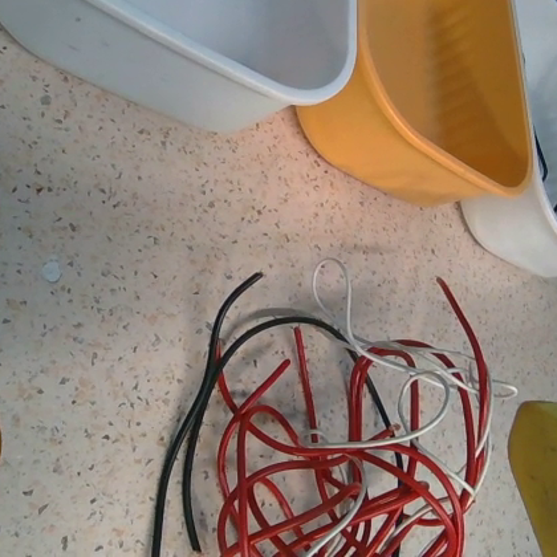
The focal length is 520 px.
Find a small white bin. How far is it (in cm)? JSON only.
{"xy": [216, 23], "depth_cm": 27.7}
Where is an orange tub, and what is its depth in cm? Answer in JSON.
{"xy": [426, 98], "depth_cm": 38.8}
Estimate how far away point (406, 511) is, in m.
0.267
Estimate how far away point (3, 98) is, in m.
0.200
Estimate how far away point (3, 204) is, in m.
0.190
